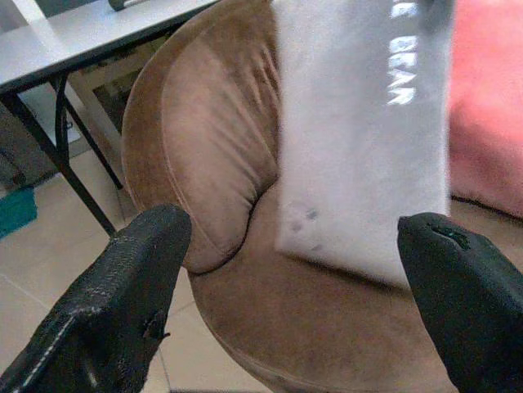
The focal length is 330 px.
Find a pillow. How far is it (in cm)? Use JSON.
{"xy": [367, 139], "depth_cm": 35.0}
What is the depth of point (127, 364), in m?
0.07
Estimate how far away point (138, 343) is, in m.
0.07
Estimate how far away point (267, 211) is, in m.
0.69
